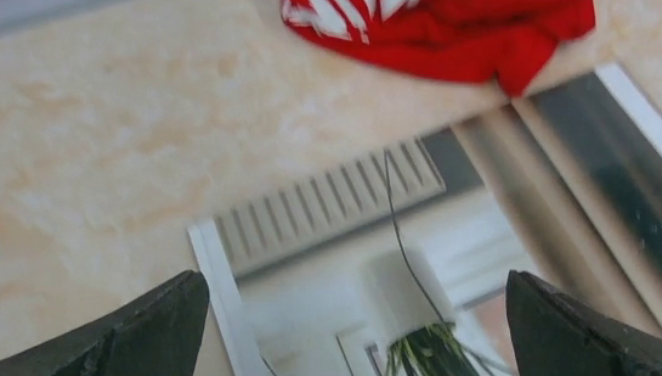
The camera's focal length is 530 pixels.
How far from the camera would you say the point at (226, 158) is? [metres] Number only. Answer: 0.337
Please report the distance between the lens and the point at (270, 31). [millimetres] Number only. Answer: 383
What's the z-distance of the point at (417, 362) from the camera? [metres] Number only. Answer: 0.270
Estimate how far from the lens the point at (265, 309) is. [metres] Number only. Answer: 0.290
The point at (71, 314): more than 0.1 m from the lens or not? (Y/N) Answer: Y.
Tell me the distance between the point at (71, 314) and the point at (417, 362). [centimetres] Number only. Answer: 19.5
